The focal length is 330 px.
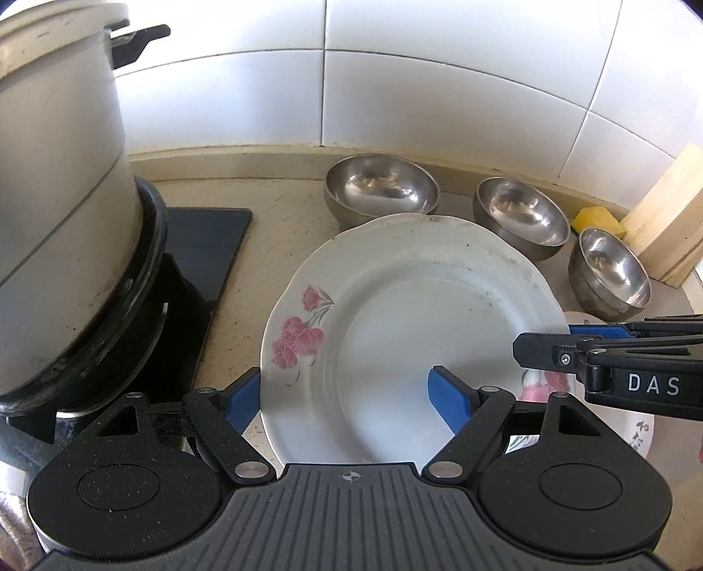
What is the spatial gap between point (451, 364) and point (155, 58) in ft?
1.40

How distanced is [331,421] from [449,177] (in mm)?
339

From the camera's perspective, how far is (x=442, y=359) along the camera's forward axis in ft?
0.50

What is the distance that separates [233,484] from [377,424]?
9.2cm

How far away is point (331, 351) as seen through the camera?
5.70 inches

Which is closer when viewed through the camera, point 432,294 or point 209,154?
point 432,294

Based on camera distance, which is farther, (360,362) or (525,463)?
(360,362)

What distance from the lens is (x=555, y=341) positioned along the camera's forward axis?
125 mm

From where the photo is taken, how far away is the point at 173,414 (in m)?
0.08

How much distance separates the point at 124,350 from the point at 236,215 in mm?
190

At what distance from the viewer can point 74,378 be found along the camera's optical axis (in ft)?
0.45

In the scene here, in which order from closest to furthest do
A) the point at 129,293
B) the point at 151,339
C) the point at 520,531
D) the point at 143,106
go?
the point at 520,531 < the point at 129,293 < the point at 151,339 < the point at 143,106

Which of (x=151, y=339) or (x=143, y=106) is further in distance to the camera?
(x=143, y=106)

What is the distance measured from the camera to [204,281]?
11.04 inches

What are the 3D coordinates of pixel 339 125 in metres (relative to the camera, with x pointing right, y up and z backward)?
(-0.014, 0.200, -0.344)

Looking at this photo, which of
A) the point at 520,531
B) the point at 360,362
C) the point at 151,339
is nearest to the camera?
the point at 520,531

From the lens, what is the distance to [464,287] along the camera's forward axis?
16.2 cm

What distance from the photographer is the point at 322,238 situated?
328 millimetres

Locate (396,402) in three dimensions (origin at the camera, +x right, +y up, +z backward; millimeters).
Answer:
(21, -47, -144)

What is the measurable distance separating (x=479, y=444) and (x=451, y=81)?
0.36m

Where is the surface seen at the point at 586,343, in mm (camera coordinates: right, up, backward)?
(95, -18, -108)

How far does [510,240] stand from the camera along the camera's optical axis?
285 mm

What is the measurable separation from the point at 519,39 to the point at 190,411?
1.335 feet
